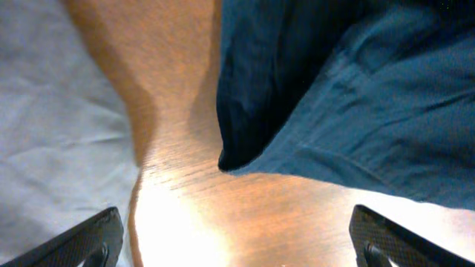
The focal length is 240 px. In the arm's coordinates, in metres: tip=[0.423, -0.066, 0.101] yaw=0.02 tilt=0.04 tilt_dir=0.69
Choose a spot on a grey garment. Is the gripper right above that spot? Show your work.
Grey garment: at (70, 170)
Going straight down, the gripper lands at: (232, 117)
Error right in the image ≈ -0.124 m
Error up in the image ≈ -0.032 m
Image right, in the arm's axes = (cos(yaw), sin(yaw)) = (cos(0.02), sin(0.02)) = (1.000, 0.020)
Image up, in the arm's axes = (-sin(yaw), cos(yaw)) = (-0.020, 1.000)
Move = error right × image right + error up × image up = -0.124 × (1.000, 0.020) + (-0.032) × (-0.020, 1.000) = (-0.123, -0.034) m
New position = tip + move = (0.423, -0.066) + (-0.123, -0.034) = (0.300, -0.100) m
Length of the move = √((-0.123)² + (-0.034)²) = 0.128 m
Lined up (within 0.02 m)? 0.128 ≥ 0.02, so no
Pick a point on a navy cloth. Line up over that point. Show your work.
Navy cloth: at (345, 104)
Going straight down, the gripper lands at: (232, 117)
Error right in the image ≈ 0.086 m
Error up in the image ≈ 0.014 m
Image right, in the arm's axes = (cos(yaw), sin(yaw)) = (cos(0.02), sin(0.02)) = (1.000, 0.020)
Image up, in the arm's axes = (-sin(yaw), cos(yaw)) = (-0.020, 1.000)
Move = error right × image right + error up × image up = 0.086 × (1.000, 0.020) + 0.014 × (-0.020, 1.000) = (0.086, 0.016) m
New position = tip + move = (0.423, -0.066) + (0.086, 0.016) = (0.509, -0.050) m
Length of the move = √(0.086² + 0.016²) = 0.087 m
Already lined up (within 0.02 m)? 0.087 ≥ 0.02, so no
